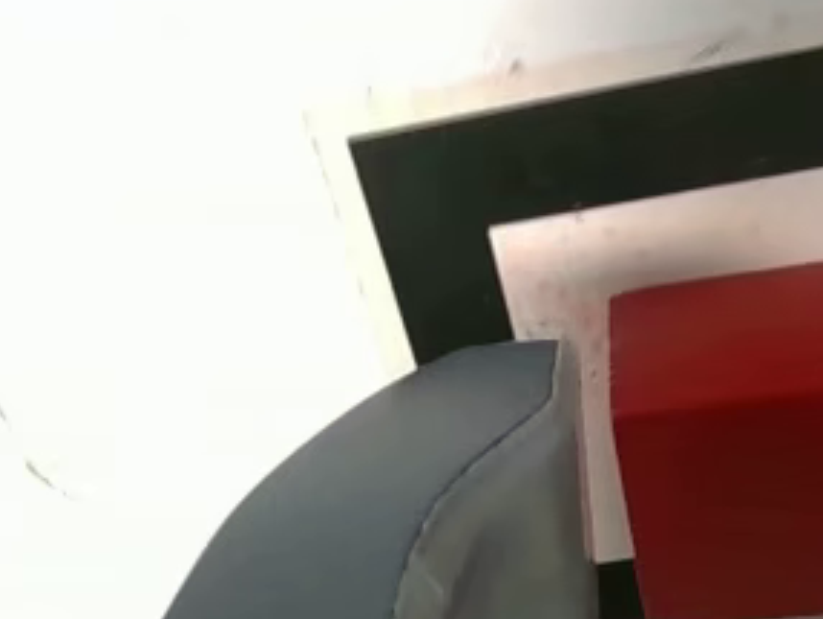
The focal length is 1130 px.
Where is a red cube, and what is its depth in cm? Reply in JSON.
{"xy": [764, 424], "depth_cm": 15.3}
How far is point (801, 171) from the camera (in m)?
0.17
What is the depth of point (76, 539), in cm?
21.9
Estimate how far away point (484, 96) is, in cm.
17.0
